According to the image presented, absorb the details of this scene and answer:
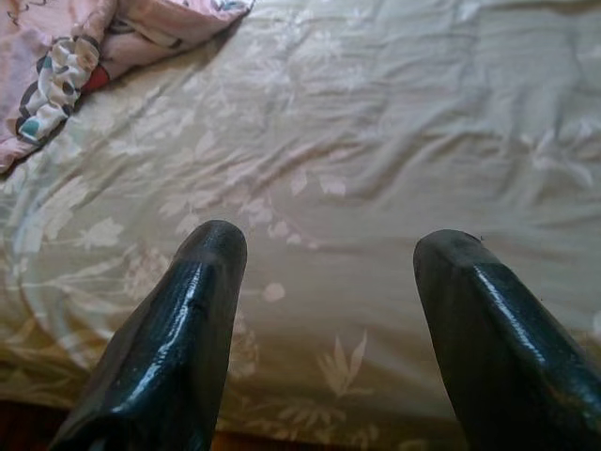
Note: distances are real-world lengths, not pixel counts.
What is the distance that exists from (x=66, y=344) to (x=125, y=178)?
0.211 metres

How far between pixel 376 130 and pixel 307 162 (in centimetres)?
10.2

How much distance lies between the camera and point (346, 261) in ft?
1.278

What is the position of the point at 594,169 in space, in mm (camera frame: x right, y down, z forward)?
(327, -63, 413)

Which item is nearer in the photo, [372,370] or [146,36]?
[372,370]

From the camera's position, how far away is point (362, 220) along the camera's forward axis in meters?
0.416

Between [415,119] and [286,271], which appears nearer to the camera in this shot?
[286,271]

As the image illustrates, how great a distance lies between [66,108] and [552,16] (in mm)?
772

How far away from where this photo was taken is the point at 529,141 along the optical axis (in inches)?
17.52

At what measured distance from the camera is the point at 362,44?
0.612 meters

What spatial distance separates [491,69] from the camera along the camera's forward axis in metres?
0.539

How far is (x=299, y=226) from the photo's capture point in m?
0.422

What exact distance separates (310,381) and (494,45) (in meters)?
0.555

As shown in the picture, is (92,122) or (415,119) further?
(92,122)

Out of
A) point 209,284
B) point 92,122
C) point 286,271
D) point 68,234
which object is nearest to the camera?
point 209,284

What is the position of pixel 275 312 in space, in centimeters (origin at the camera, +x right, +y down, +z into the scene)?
(-2.5, 8.5, 37.1)

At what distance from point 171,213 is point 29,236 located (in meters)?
0.172

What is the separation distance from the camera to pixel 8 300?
0.412m

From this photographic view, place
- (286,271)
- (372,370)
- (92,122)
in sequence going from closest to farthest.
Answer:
(372,370) < (286,271) < (92,122)

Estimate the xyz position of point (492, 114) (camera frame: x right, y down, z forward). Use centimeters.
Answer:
(24.8, -14.5, 48.2)

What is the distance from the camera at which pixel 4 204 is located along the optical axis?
0.474 metres

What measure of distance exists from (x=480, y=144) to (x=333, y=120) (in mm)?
188

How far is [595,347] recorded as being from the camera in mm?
313
